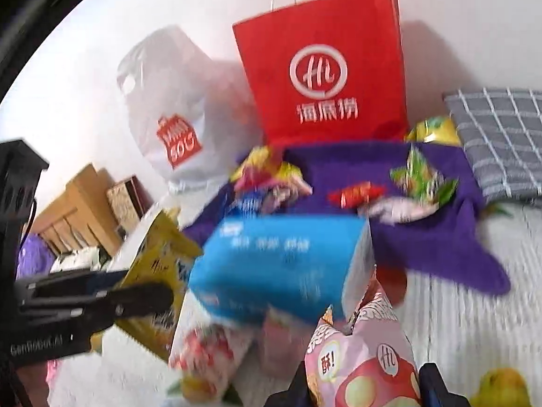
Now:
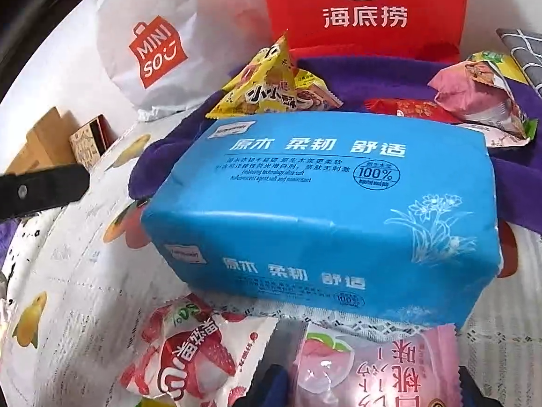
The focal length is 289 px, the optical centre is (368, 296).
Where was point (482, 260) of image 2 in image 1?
[332, 297]
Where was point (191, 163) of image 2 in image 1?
[210, 250]
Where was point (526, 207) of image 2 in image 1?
[415, 259]
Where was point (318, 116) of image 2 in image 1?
[275, 220]
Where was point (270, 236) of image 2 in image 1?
[247, 290]
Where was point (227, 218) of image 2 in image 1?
[228, 282]
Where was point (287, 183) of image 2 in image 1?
[254, 265]
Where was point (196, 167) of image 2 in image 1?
[213, 253]
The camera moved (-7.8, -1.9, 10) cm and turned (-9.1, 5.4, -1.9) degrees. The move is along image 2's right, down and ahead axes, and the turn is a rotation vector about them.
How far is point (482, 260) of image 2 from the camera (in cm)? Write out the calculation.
Same point in image 1: (332, 297)
Lens distortion: too large to triangulate
Depth by eye ≈ 8.7 cm
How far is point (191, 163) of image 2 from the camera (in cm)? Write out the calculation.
Same point in image 1: (210, 250)
Lens distortion: too large to triangulate
Depth by eye ≈ 10.9 cm
